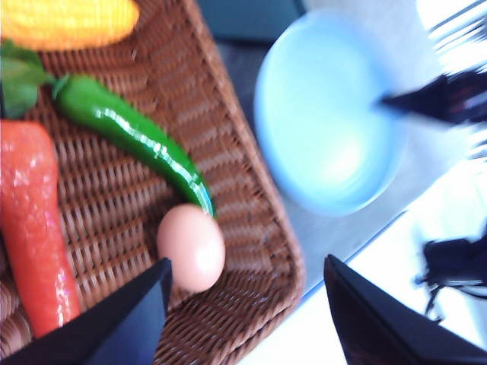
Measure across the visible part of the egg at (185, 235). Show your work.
Real size ≈ 5.8 cm
Edge pixels: (170, 209), (213, 283)
Size in pixels = √((213 - 170)² + (283 - 209)²) = 86 px
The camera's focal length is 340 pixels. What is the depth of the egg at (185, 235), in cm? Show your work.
Depth = focal length · real size / size in pixels = 340 · 5.8 / 86 = 22.9 cm
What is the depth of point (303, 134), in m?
0.37
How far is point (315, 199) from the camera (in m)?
0.36
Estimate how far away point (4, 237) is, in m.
0.18
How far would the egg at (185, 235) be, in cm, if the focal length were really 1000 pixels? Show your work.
Depth = focal length · real size / size in pixels = 1000 · 5.8 / 86 = 67.4 cm
